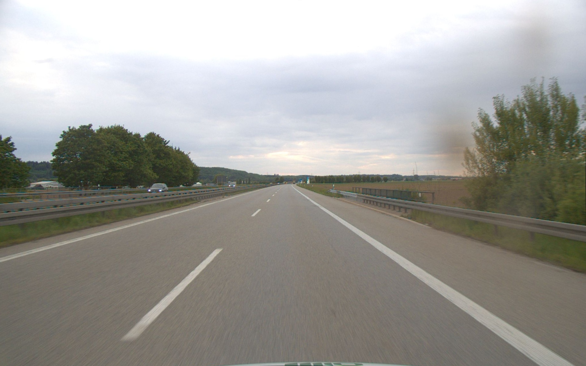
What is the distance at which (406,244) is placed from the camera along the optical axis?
12910 mm

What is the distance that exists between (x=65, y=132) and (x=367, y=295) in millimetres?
72188

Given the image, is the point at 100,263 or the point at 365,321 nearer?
the point at 365,321

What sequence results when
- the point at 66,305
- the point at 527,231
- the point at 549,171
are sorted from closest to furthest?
the point at 66,305
the point at 527,231
the point at 549,171

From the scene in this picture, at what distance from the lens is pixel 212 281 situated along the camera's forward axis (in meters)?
7.78

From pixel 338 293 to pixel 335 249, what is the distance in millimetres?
4762

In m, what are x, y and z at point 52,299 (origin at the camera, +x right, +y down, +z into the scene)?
(-3.22, 1.50, 6.45)

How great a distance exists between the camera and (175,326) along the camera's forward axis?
538cm

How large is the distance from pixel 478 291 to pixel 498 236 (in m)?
7.10

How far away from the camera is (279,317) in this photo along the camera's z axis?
226 inches

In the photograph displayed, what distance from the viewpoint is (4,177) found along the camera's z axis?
53.1 metres

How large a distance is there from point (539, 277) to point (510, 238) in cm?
445

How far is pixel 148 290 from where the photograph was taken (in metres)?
7.00

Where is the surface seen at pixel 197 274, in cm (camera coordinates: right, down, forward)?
(-168, 151, 823)

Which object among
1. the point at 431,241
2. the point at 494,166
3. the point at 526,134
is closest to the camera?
the point at 431,241

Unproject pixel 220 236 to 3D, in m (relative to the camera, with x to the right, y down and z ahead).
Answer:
(-2.23, 1.56, 14.15)

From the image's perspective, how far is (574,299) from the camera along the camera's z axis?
681cm

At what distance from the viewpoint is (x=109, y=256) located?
10.3m

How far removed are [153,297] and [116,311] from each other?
0.85m

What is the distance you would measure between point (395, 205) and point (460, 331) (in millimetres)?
22831

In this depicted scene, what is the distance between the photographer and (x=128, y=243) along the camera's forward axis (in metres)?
12.3

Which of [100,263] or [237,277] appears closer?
[237,277]

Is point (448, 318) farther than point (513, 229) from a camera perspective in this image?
No
